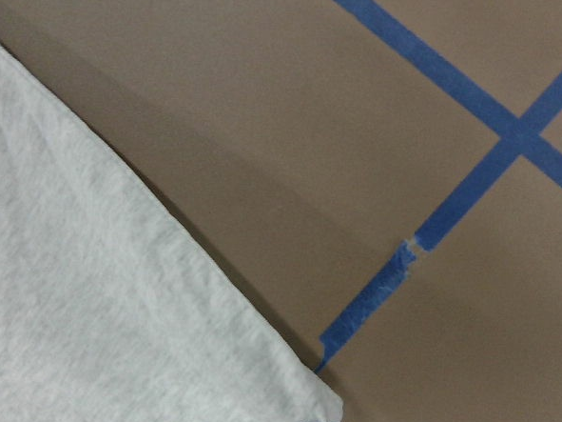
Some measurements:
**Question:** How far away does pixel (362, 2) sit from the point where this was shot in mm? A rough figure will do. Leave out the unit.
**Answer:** 188

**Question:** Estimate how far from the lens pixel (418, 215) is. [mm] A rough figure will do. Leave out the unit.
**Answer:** 186

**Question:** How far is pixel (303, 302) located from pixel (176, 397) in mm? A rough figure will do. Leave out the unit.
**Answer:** 75

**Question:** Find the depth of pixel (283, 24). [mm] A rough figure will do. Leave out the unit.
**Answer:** 195

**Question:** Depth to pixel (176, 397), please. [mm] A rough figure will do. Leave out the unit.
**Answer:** 204

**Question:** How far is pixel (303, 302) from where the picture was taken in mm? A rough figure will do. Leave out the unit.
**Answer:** 195

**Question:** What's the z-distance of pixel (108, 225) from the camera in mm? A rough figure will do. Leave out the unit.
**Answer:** 206

